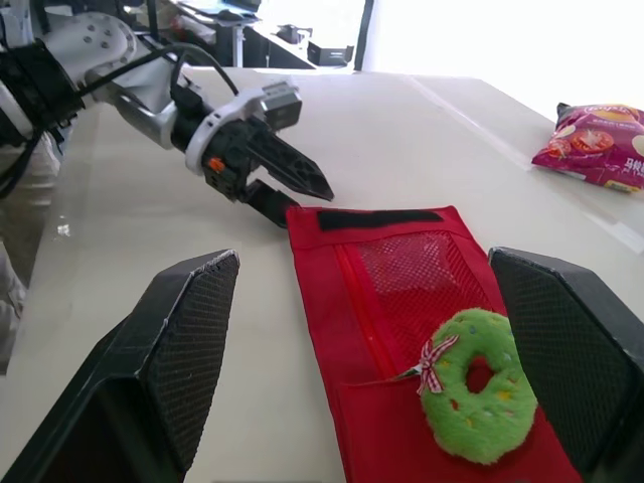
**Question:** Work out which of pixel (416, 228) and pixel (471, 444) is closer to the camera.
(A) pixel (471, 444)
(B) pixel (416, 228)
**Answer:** A

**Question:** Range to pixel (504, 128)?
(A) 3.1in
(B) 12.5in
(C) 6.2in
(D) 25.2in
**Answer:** D

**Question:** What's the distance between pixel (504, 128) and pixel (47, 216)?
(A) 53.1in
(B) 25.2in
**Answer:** B

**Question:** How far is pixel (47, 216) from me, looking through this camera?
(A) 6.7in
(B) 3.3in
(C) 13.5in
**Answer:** C

